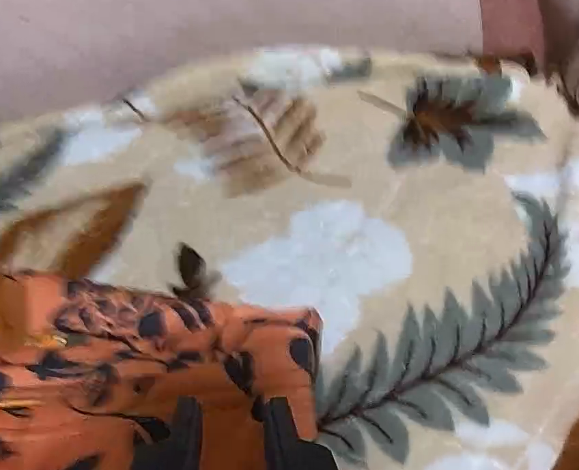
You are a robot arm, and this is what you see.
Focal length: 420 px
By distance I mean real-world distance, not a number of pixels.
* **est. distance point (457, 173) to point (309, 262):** 5.1 in
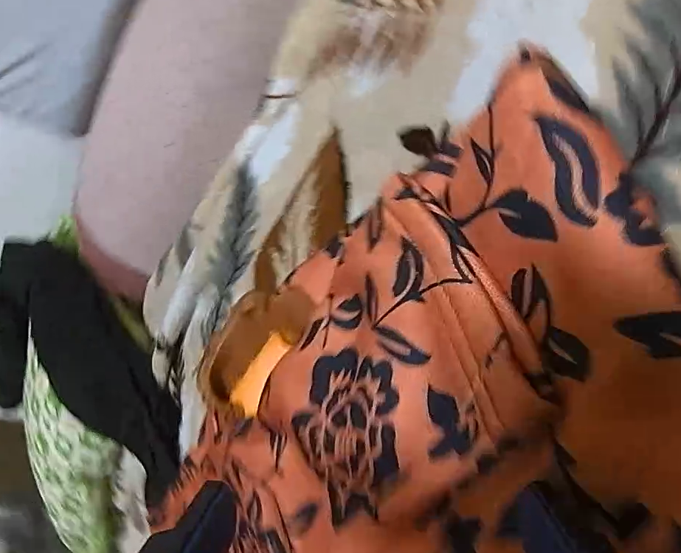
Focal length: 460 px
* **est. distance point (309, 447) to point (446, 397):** 3.4 in
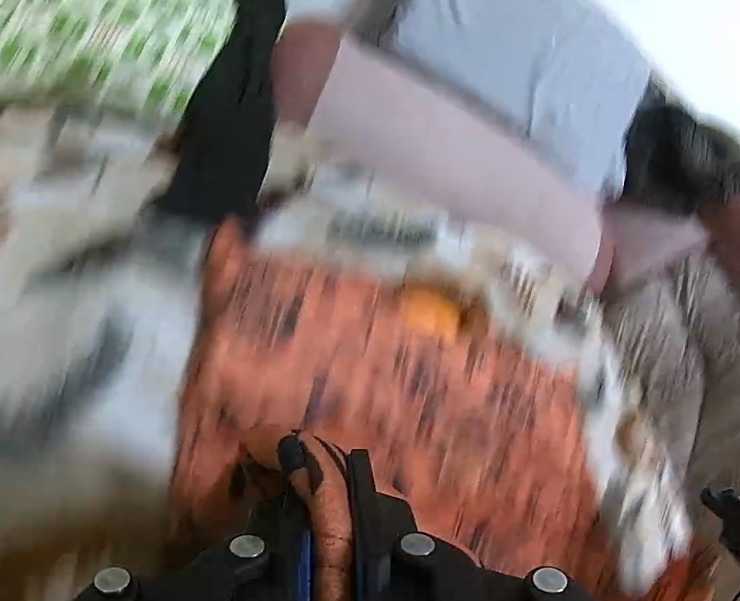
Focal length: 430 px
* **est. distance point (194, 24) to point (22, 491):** 18.8 in
